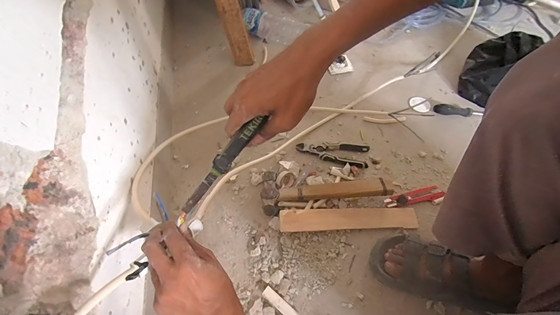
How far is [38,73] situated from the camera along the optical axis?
289 mm

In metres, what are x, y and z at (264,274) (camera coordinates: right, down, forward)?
(-0.031, 0.239, 0.543)

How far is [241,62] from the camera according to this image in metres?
0.88

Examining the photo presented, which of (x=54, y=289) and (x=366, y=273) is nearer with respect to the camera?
(x=54, y=289)

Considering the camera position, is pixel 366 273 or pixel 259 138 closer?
pixel 259 138

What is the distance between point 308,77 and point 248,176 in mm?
434

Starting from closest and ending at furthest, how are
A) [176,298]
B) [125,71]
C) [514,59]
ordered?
[176,298], [125,71], [514,59]

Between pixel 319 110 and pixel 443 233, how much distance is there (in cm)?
46.3

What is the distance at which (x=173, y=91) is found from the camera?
83.3 cm

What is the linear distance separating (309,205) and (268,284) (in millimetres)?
189

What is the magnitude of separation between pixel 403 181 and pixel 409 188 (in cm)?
2.2

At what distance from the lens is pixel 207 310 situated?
0.31 metres

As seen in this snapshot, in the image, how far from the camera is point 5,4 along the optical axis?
262 mm

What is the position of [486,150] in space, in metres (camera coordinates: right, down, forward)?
(0.214, -0.007, 0.276)

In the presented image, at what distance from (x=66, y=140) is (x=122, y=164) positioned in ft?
0.38

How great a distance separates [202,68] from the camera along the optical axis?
895 mm

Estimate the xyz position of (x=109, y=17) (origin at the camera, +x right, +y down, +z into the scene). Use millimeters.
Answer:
(-312, -257, 486)

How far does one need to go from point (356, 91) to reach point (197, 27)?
636mm

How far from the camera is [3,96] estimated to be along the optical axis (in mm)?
242

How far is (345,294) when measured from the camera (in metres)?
0.53

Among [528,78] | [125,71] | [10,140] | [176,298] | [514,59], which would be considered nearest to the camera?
[528,78]

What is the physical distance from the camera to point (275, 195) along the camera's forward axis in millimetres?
602

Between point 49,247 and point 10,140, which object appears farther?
point 49,247
